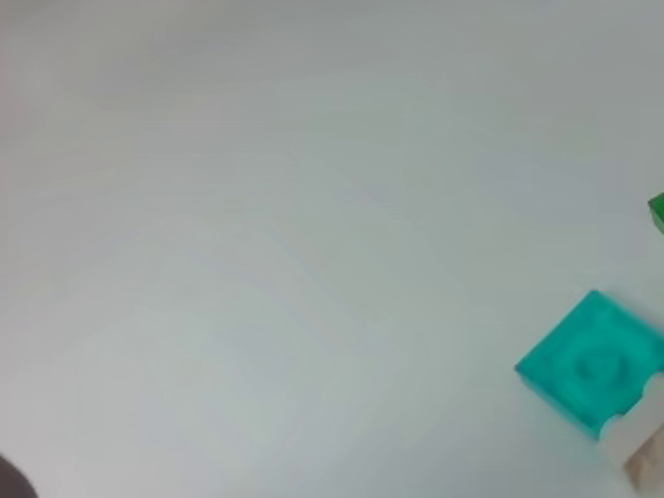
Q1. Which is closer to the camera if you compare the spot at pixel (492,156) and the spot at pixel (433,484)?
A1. spot at pixel (433,484)

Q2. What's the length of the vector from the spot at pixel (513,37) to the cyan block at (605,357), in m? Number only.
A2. 0.15

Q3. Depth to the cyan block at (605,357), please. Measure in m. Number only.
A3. 0.32

